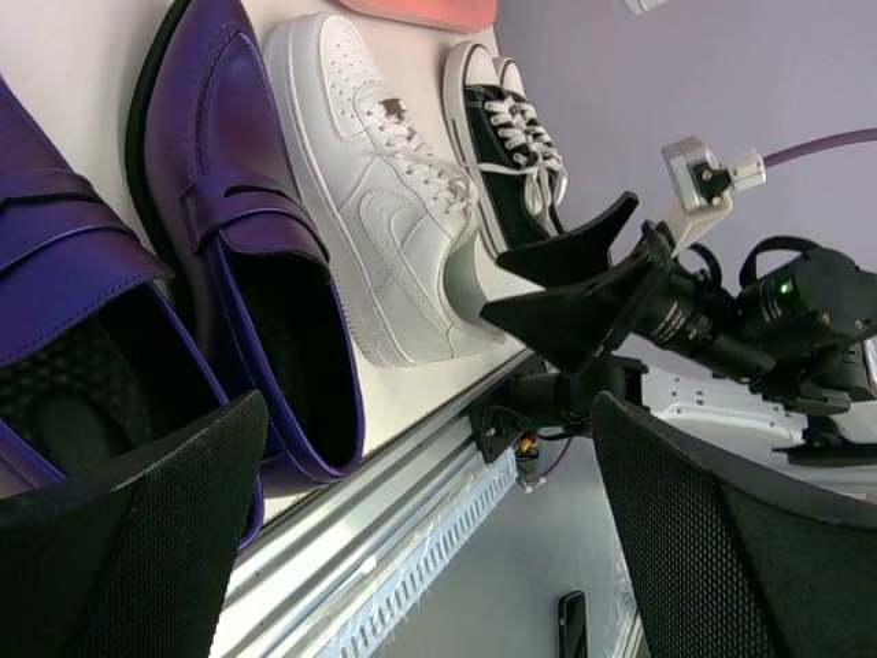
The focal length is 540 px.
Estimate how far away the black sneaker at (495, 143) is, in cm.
65.1
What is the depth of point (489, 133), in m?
0.607
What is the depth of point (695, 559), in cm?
8.8
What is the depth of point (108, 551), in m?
0.073
